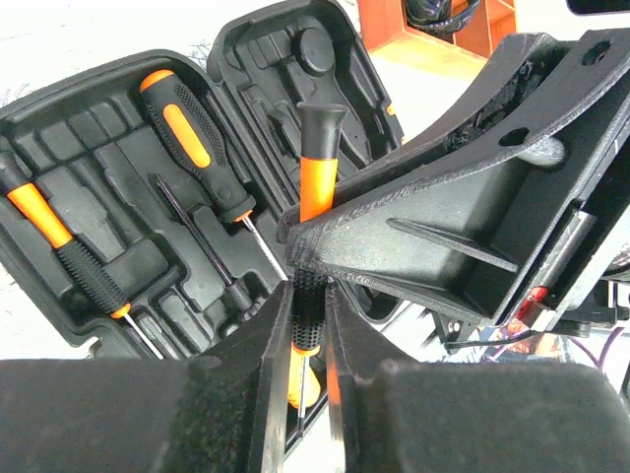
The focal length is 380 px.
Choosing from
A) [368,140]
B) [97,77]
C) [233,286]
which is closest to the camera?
[97,77]

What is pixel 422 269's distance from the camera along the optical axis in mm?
139

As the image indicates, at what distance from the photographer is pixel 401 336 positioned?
387 mm

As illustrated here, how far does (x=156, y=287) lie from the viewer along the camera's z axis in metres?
0.217

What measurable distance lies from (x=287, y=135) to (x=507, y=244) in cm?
18.4

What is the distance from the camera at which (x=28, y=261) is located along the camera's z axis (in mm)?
176

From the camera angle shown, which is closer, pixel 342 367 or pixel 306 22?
pixel 342 367

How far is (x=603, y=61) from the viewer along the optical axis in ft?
0.355

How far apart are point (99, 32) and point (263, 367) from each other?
24.4 centimetres

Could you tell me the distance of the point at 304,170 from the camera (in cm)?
12.2

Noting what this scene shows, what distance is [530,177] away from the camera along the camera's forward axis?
130 millimetres

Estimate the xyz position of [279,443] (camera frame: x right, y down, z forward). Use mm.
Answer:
(-9, 46, 87)

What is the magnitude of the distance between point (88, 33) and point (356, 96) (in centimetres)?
20.2

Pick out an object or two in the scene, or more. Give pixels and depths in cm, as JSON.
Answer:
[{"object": "open case", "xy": [89, 148], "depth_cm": 21.0}, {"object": "screwdriver", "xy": [317, 177], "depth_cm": 12.1}]

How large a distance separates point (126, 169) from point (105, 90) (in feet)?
0.147

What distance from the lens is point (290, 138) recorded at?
278 millimetres

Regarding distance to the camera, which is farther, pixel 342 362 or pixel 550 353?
pixel 550 353

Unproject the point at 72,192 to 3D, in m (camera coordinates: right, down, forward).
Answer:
(-0.123, -0.024, 0.190)
